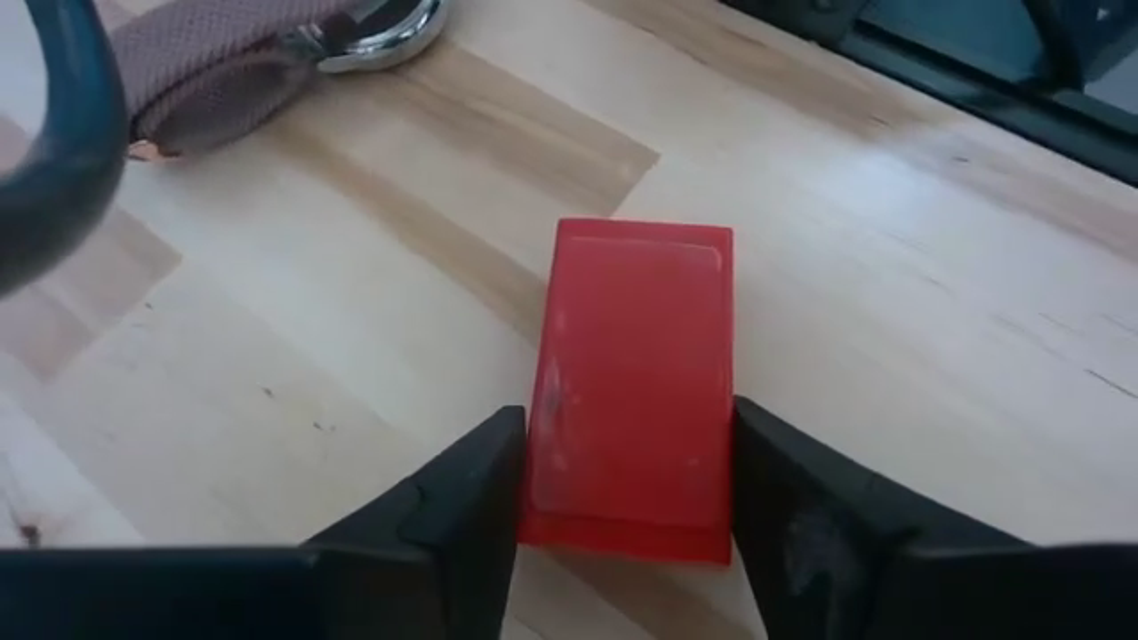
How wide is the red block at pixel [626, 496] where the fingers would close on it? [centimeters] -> approx. 3.3cm
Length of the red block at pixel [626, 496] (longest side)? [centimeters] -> approx. 5.9cm
